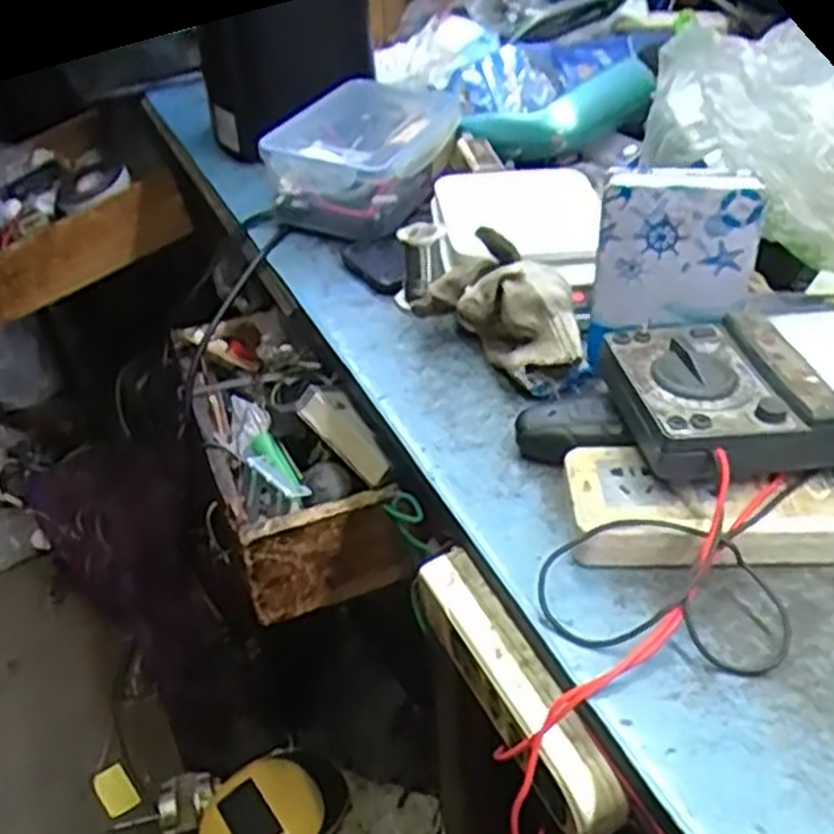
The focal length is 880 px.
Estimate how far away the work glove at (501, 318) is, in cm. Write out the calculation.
Edge pixels: (451, 268), (583, 360)
Real size ≈ 11.4 cm
Apparent size = √((583 − 451)² + (360 − 268)²) = 161 px
Distance from the camera = focal length × real size / apparent size = 880 × 11.4 / 161 = 62.3 cm
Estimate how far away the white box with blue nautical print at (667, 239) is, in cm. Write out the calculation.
Edge pixels: (597, 246), (759, 246)
Real size ≈ 10.3 cm
Apparent size = 759 − 597 = 162 px
Distance from the camera = focal length × real size / apparent size = 880 × 10.3 / 162 = 56.0 cm
